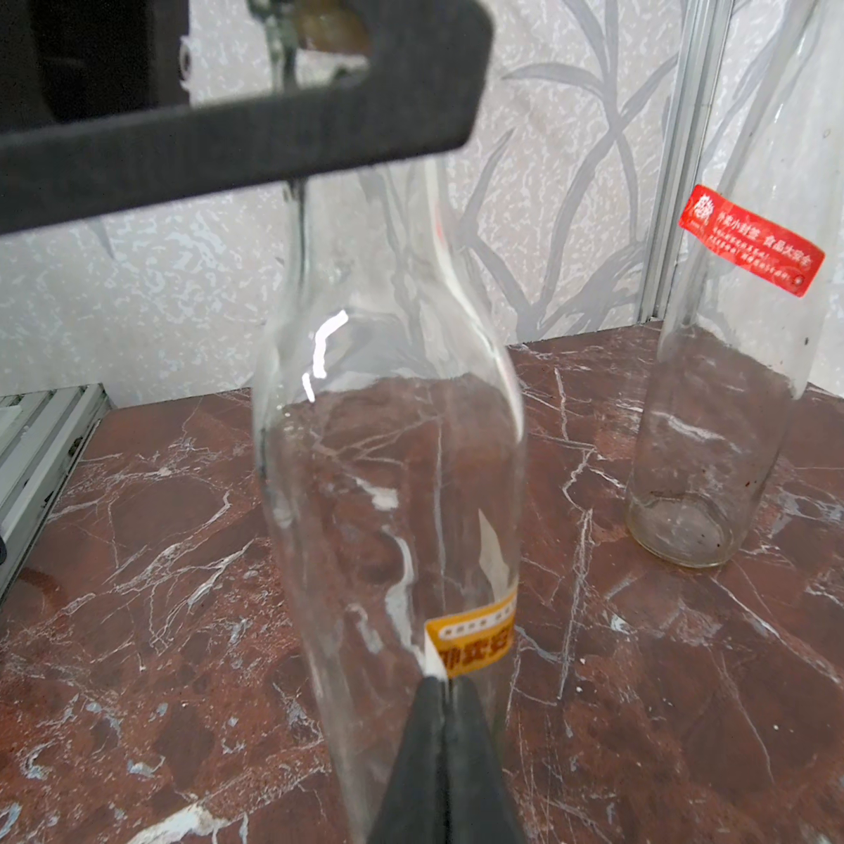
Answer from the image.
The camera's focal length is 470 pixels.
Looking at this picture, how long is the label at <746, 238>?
I'd say 6.8 cm.
